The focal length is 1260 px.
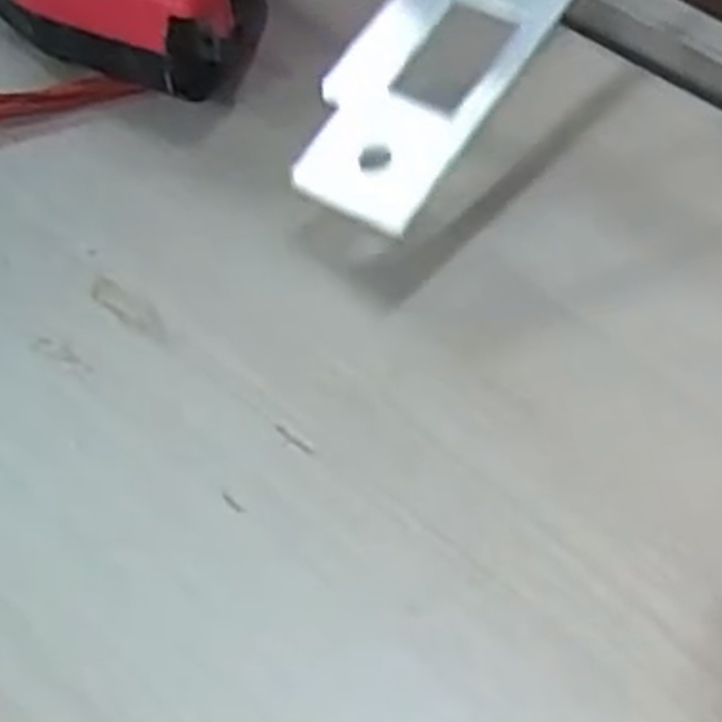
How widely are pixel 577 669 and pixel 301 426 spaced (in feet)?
0.221

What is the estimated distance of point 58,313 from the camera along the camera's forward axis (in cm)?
25.7

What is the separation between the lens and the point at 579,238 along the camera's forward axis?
0.275 metres

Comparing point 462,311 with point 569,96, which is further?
point 569,96

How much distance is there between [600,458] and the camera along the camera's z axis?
9.45 inches

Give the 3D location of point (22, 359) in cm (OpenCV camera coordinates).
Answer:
(-6.7, 0.0, 25.0)

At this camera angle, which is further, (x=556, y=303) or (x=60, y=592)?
(x=556, y=303)

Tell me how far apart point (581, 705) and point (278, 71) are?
168 millimetres

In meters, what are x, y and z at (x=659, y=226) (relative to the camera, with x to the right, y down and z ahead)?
(0.066, -0.030, 0.278)

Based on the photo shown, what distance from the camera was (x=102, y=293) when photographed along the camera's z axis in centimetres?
26.1

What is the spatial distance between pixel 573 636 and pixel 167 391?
0.089m

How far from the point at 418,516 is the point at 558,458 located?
30 millimetres

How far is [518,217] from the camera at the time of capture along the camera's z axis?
0.278 metres

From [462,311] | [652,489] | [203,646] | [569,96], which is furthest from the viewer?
[569,96]

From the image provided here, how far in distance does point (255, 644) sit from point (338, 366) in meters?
0.060

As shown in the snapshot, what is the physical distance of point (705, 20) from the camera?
32.3cm

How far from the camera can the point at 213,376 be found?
24.8 cm

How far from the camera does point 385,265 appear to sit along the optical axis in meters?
0.268

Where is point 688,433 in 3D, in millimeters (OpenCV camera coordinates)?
(63, 14, 243)

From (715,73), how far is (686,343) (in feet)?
0.298

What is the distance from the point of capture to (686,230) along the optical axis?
27.7cm

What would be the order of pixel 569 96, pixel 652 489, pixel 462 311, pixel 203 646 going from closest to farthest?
pixel 203 646 < pixel 652 489 < pixel 462 311 < pixel 569 96

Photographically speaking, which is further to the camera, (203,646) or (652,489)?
(652,489)
